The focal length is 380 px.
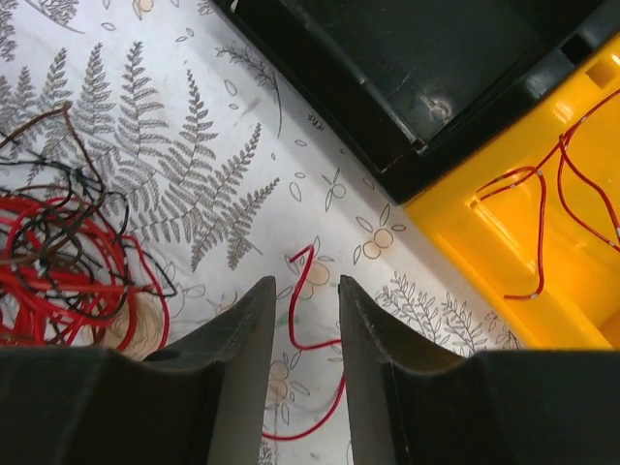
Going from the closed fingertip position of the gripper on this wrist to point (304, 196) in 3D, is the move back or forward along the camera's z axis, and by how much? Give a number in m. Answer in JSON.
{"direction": "forward", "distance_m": 0.036}

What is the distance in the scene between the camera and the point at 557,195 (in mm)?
180

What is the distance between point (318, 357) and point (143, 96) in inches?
6.05

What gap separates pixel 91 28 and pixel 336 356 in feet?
0.657

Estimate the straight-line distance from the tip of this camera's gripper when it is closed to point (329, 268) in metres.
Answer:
0.038

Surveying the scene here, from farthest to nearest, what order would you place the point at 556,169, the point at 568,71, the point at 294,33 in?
the point at 556,169 → the point at 294,33 → the point at 568,71

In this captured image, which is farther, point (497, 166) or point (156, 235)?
point (156, 235)

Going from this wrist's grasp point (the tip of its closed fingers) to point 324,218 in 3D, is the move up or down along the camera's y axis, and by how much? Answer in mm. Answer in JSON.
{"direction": "up", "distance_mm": 28}

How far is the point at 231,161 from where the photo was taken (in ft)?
0.607

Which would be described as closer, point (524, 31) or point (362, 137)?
point (362, 137)

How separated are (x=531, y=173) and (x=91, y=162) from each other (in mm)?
211

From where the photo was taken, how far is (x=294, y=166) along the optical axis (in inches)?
7.28

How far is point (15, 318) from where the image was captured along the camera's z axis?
0.611 ft

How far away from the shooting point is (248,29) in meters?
0.151

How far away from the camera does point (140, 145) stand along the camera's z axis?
0.185 meters

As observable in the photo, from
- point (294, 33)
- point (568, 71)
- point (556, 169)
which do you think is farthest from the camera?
point (556, 169)

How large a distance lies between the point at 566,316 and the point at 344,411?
107 millimetres

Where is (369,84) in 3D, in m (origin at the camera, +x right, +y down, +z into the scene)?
(0.022, -0.056, 0.141)

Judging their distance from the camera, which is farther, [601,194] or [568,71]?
[601,194]

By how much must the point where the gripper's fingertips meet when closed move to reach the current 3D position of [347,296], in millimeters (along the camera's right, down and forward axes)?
(13, 0, -29)

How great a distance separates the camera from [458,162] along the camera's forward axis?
130 mm

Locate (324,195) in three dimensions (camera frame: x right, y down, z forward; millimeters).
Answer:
(7, -20, 185)

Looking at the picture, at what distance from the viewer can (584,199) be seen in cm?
18.1

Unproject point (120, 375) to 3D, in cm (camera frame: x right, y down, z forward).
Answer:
(-1.7, 1.3, 3.4)

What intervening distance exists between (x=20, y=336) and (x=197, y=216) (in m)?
0.102

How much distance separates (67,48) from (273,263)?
0.479 feet

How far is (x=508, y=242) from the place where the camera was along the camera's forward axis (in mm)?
138
